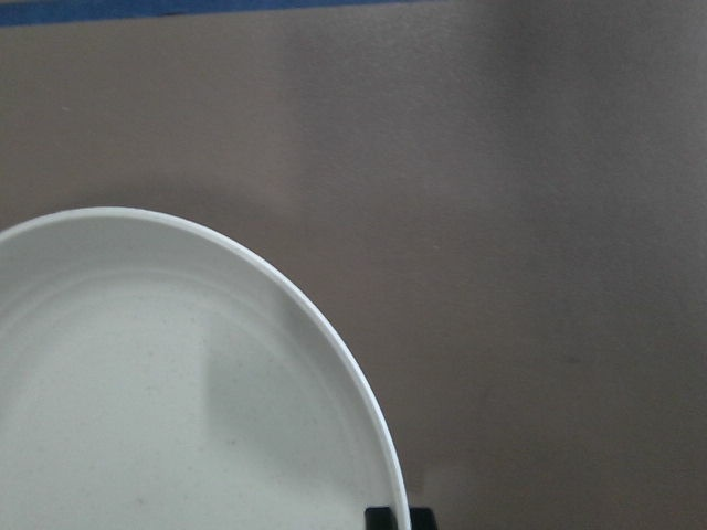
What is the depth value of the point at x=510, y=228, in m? 0.187m
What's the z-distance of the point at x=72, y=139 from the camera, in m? 0.204m
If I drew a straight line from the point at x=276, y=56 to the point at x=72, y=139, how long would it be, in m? 0.089m
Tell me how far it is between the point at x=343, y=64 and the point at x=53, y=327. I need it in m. 0.149m
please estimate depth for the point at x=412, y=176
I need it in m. 0.191m
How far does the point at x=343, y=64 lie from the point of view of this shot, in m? 0.195m
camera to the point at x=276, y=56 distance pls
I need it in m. 0.198m
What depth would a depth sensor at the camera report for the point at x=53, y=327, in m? 0.194m
